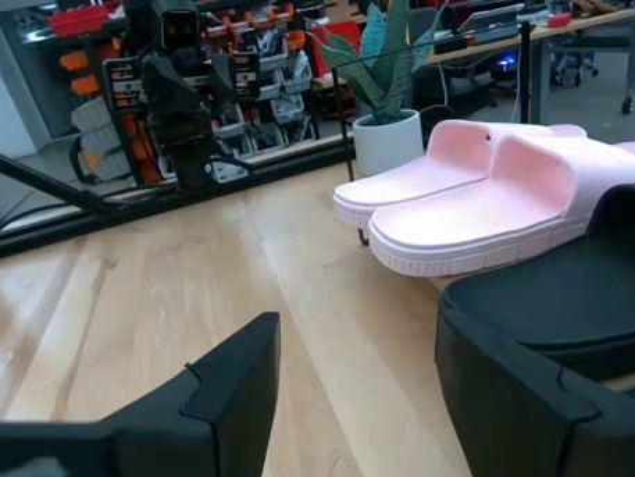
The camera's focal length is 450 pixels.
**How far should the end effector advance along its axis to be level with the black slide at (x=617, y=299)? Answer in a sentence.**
Moving straight along its axis, the tool tip reaches the level of the black slide at (x=617, y=299) after 4.1 inches.

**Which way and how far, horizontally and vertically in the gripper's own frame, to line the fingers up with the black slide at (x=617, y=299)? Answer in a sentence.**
The sideways and vertical offset from the gripper's axis to the black slide at (x=617, y=299) is 5.6 inches right and 1.7 inches down.

